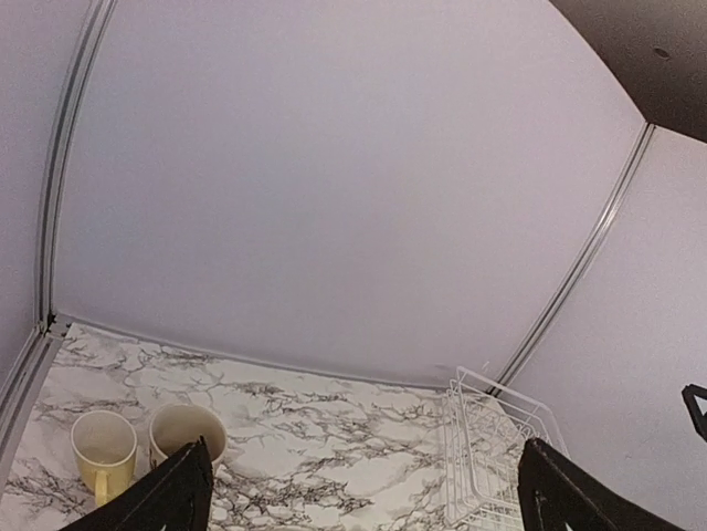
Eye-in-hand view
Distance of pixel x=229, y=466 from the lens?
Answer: 487 mm
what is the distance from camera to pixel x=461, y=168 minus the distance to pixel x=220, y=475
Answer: 230 mm
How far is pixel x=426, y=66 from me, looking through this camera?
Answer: 579 mm
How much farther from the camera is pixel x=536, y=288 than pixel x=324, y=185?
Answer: 301 mm
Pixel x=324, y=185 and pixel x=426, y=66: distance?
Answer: 280 mm
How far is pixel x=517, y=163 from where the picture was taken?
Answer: 728 mm
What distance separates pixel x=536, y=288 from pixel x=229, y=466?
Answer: 843 mm
